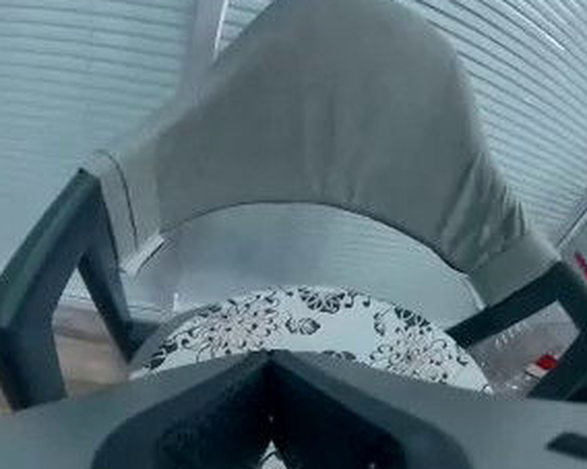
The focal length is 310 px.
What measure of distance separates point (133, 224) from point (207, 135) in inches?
4.05

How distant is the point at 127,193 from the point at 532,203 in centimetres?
86.3

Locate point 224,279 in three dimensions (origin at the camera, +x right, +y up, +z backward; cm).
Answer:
(-14.8, -10.0, -66.0)

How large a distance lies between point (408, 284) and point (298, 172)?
54.6cm

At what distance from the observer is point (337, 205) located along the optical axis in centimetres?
41.1

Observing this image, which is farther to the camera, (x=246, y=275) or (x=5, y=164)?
(x=246, y=275)

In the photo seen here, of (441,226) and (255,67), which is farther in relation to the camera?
(441,226)

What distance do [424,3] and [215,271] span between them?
2.006 ft

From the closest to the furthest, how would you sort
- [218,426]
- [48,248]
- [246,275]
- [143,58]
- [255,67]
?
[218,426]
[48,248]
[255,67]
[143,58]
[246,275]

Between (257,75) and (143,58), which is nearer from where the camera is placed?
(257,75)

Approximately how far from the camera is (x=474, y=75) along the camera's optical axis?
45.7cm

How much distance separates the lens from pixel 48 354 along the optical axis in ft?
0.412

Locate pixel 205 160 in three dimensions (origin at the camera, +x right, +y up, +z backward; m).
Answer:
(-0.082, 0.069, -0.277)

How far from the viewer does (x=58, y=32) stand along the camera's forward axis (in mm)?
312

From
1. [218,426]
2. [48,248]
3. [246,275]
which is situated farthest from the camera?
[246,275]

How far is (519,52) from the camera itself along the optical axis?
1.429 feet

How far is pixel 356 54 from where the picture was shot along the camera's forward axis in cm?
30.3

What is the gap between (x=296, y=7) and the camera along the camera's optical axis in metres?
0.255

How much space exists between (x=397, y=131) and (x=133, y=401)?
37.4cm

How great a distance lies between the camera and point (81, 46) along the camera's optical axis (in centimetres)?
33.5

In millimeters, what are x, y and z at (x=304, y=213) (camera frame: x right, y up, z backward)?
(22, 39, -586)

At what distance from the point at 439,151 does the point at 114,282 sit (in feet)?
1.256

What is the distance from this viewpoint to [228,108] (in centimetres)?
26.5
